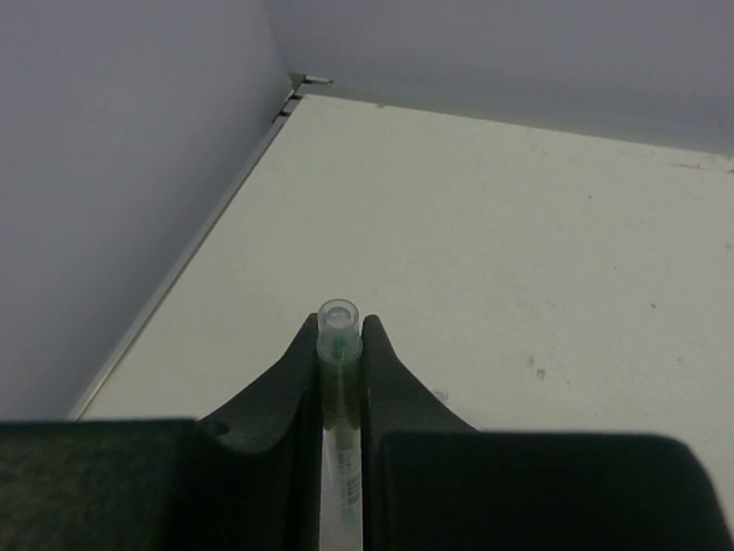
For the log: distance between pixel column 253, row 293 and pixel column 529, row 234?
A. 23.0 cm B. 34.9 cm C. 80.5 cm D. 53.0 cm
A.
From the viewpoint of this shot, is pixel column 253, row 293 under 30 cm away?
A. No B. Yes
A.
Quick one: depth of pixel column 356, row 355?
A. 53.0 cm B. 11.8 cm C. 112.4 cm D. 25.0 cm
B.
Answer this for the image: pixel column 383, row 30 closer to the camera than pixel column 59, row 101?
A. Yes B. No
B.
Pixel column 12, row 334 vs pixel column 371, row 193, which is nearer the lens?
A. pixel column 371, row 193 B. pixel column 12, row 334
B.
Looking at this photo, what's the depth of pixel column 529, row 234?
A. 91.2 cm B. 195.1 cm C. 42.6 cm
C.
